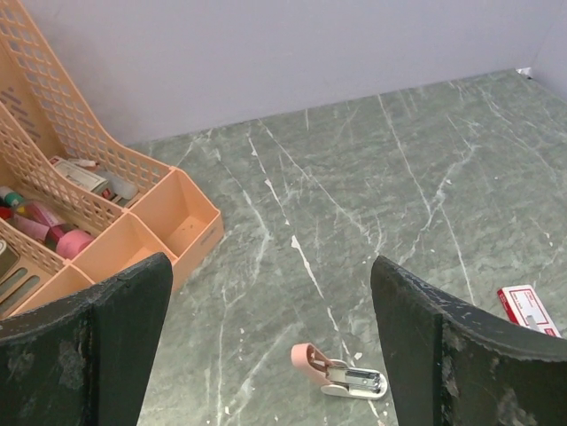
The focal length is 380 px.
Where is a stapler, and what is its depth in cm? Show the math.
Pixel: (348, 382)
Endpoints: (329, 394), (342, 361)
Apparent size = sqrt((342 - 329)^2 + (394 - 361)^2) = 35 px
True size: about 3.4 cm
Depth = focal length * true size / apparent size = 380 * 3.4 / 35 = 36.9 cm
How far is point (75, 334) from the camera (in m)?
0.081
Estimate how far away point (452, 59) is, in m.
0.746
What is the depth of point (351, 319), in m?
0.434
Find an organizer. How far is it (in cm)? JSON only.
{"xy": [3, 115], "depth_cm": 41.5}
